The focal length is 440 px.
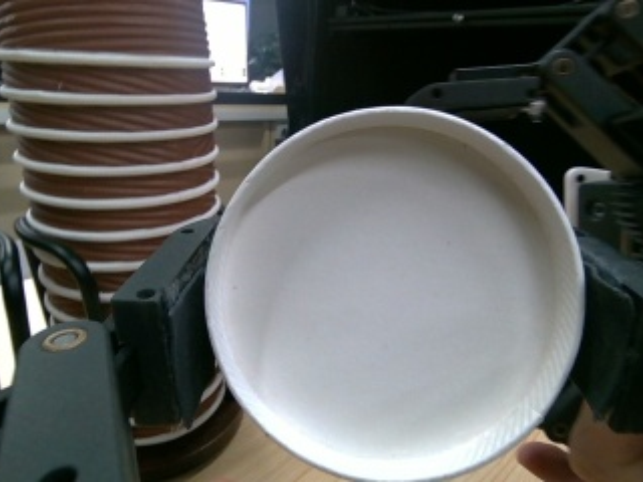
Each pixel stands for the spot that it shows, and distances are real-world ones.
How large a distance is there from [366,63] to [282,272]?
4.651 ft

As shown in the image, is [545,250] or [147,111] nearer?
[545,250]

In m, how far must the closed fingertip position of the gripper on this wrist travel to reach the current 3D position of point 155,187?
0.112

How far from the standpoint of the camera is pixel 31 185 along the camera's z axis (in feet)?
0.608

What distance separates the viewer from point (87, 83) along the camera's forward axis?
16.2 cm

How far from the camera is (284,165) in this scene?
87 mm

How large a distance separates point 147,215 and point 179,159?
27mm

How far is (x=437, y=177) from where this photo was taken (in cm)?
8.7

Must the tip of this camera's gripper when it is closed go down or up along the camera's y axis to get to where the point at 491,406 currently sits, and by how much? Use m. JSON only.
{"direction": "down", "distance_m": 0.029}

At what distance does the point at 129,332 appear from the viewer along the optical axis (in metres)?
0.073

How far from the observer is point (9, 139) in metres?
1.253

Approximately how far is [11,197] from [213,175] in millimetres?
1382

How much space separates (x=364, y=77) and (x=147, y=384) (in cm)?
146.4

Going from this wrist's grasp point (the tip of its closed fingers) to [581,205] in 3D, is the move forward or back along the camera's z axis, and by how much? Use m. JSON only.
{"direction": "forward", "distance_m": 0.066}

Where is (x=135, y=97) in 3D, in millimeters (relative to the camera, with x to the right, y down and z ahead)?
(-71, -55, 167)

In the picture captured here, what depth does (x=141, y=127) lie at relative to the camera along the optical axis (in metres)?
0.173

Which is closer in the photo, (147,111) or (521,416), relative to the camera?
(521,416)

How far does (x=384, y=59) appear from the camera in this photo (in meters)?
1.323

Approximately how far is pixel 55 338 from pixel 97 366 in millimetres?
12

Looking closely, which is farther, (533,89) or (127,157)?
(127,157)

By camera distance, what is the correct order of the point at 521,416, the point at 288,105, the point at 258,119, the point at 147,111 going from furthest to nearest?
the point at 258,119 → the point at 288,105 → the point at 147,111 → the point at 521,416

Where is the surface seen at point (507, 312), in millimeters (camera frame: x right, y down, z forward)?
(36, 14, 84)

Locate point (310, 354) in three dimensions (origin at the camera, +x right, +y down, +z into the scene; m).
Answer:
(-0.002, 0.022, 0.086)

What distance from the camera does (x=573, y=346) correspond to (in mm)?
75

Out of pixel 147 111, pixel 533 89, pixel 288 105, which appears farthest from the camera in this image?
pixel 288 105

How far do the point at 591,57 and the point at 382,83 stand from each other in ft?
4.381

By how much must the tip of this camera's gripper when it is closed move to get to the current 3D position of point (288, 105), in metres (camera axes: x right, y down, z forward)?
(-0.130, -0.486, 1.449)
